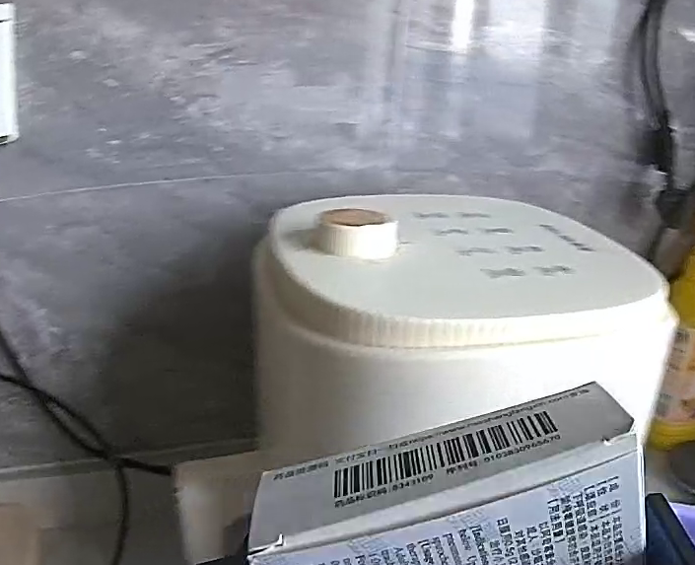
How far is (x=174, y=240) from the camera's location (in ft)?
1.329

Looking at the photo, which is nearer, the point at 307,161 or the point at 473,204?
the point at 473,204

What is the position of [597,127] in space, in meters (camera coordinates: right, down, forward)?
(0.200, -0.132, 0.458)

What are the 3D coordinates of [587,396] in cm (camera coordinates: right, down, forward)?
(3.9, 1.9, 9.3)

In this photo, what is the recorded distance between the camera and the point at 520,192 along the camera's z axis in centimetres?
46.2

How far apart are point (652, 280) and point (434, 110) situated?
213mm

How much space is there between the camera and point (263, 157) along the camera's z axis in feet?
1.319

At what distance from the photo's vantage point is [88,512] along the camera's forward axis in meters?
0.438

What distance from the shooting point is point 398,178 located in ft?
1.421

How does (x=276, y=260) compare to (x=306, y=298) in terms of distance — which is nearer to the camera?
(x=306, y=298)

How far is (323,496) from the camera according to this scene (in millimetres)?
93

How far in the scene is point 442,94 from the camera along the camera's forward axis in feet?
1.367

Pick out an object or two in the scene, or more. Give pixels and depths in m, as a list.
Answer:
- white cardboard box (464,557): 0.084 m

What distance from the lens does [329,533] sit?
0.085 meters

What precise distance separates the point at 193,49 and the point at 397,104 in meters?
0.146

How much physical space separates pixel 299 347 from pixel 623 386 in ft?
0.471

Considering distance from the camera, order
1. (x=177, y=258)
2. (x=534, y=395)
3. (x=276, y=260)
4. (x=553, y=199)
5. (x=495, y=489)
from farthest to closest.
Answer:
(x=553, y=199) > (x=177, y=258) > (x=276, y=260) > (x=534, y=395) > (x=495, y=489)

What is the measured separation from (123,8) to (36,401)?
0.282 metres
